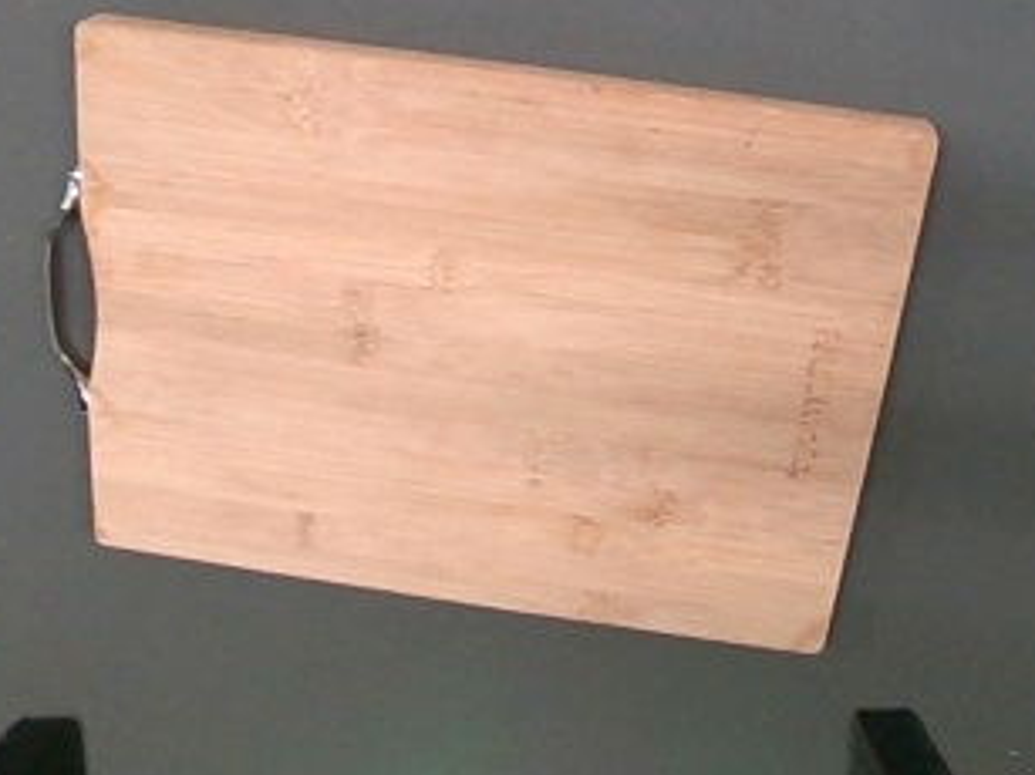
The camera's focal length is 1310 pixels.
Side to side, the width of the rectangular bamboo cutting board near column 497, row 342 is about 32.8 cm.
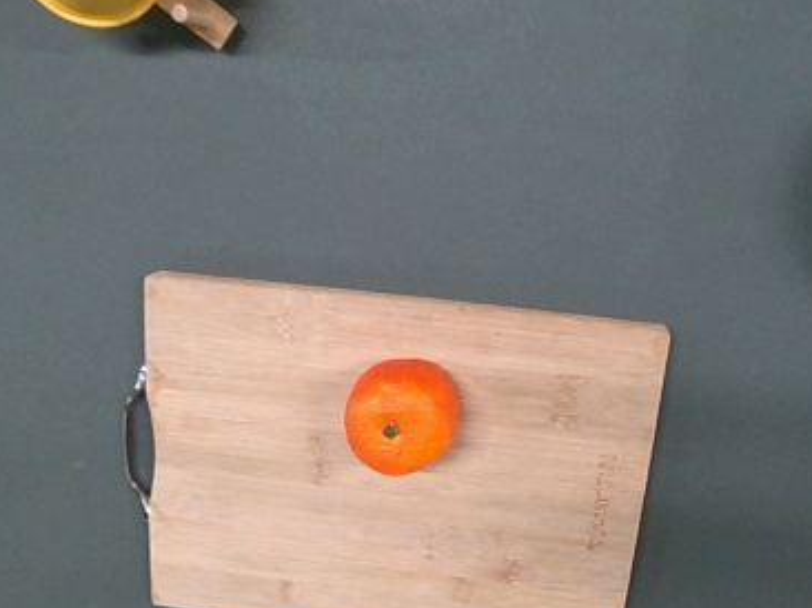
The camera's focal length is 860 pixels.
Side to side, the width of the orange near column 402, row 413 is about 6.8 cm.
